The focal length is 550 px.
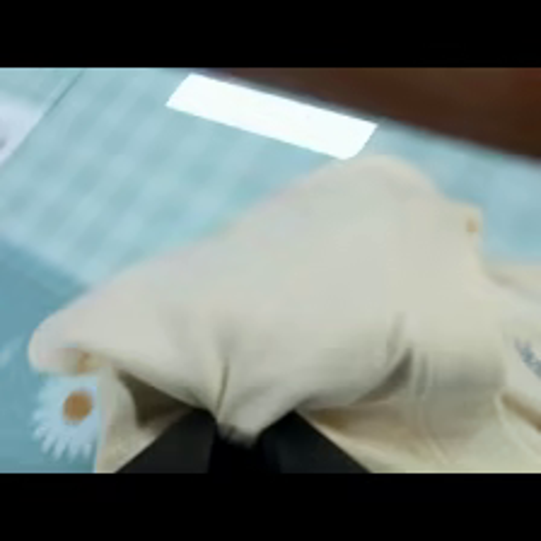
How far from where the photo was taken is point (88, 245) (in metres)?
0.738

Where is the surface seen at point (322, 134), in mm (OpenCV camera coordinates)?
(111, -211, 702)

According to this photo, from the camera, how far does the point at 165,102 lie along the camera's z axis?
0.805 m

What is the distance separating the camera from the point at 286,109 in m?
0.734

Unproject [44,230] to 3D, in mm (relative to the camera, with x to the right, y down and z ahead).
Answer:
(-264, -97, 768)

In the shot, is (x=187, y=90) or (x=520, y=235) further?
(x=187, y=90)

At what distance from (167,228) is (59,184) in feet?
0.660

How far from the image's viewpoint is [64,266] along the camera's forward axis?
73.1 centimetres

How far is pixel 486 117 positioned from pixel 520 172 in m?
0.079

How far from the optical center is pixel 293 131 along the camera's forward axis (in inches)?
28.27

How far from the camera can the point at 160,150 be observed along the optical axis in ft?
2.535

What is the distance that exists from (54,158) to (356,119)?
440 millimetres

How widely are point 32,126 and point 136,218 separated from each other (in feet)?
0.883

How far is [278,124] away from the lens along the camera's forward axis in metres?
0.731

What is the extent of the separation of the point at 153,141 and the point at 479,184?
43.3cm

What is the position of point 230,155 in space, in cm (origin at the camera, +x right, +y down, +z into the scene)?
(-0.6, -19.2, 73.3)

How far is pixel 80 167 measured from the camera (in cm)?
79.9

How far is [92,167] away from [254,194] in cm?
25.6

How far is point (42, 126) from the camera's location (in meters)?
0.862
